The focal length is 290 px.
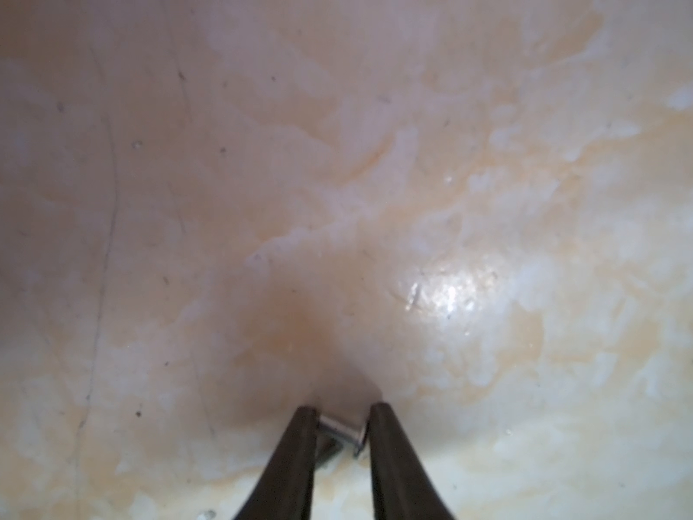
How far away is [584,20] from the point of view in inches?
2.87

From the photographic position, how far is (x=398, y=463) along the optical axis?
2.73 inches

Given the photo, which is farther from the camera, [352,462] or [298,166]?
[352,462]

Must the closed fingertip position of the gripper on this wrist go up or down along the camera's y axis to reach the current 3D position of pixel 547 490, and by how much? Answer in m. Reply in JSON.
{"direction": "down", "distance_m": 0.028}

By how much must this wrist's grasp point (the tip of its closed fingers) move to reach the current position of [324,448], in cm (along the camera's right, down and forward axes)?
(-0.5, 1.0, 0.3)

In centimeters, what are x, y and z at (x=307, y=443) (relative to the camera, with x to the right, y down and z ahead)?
(-1.1, 4.6, 7.9)

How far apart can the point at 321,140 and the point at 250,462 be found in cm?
10.2

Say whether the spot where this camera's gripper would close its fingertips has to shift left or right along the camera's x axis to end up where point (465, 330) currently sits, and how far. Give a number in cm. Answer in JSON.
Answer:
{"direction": "right", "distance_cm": 3.9}

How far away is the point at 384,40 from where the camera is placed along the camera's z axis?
0.238 feet

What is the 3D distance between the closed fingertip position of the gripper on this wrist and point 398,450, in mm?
27

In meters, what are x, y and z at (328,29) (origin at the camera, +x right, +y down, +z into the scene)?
(-0.005, -0.053, 0.071)

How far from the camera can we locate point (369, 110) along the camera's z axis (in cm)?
7.6

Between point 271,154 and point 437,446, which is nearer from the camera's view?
point 271,154

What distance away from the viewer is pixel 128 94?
73mm

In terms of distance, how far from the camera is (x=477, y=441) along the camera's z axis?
0.333ft

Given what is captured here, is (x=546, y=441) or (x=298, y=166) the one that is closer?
(x=298, y=166)

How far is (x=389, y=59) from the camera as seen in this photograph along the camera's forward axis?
0.074 metres

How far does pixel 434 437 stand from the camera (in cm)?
10.1

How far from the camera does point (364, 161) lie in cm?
7.9

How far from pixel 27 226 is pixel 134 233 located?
0.030m

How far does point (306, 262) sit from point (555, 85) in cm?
7.9

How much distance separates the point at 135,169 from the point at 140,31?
0.031 metres

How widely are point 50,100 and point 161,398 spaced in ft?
0.279

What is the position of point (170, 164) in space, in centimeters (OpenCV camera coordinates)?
(-4.8, -2.4, 7.7)
